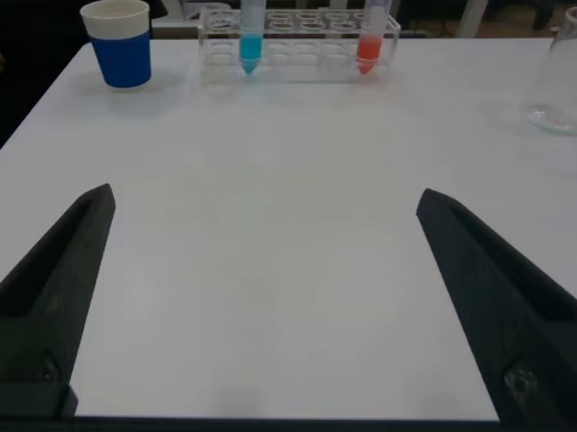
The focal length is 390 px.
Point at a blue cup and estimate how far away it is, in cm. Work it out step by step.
Position in the image: (120, 60)
Opposite edges: (93, 45), (149, 43)
Apparent size = √((149 - 93)² + (45 - 43)²) = 56 px
Actual size ≈ 6.4 cm
Distance from the camera = focal length · actual size / apparent size = 390 · 6.4 / 56 = 44.6 cm
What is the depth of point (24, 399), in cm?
6.6
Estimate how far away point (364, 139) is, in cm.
41.1
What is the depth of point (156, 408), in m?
0.218
